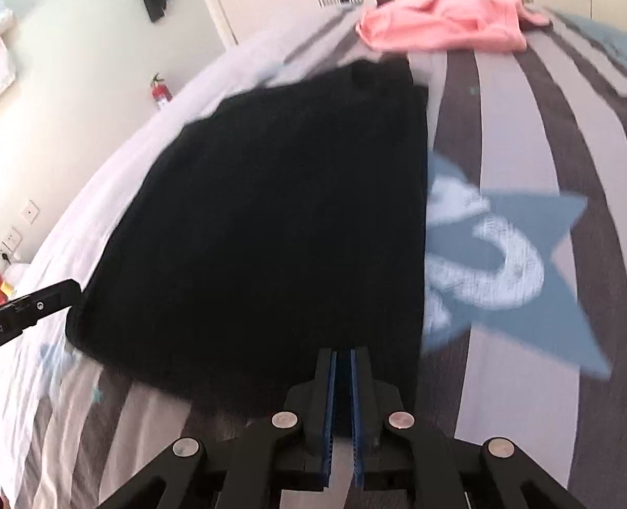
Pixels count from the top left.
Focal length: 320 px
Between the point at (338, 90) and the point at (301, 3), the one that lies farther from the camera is the point at (301, 3).
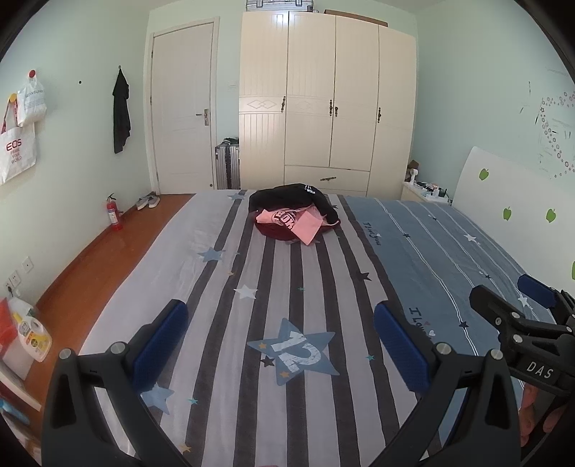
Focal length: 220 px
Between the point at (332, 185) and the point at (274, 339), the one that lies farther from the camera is the point at (332, 185).
